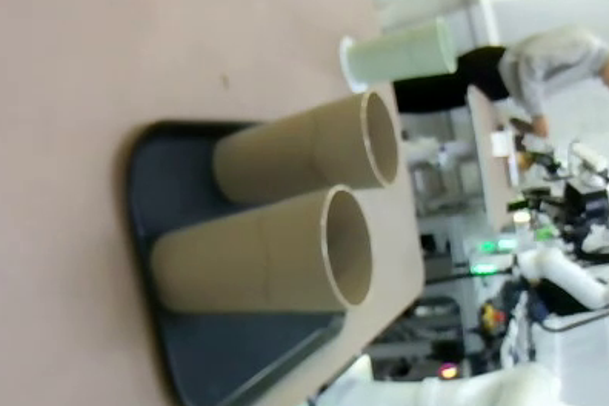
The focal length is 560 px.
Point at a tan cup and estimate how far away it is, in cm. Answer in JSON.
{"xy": [340, 143], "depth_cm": 43.7}
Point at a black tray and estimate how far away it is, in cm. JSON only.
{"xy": [223, 359], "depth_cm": 49.5}
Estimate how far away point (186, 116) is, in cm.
47.7
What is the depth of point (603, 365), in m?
2.320
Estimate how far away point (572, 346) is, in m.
2.342
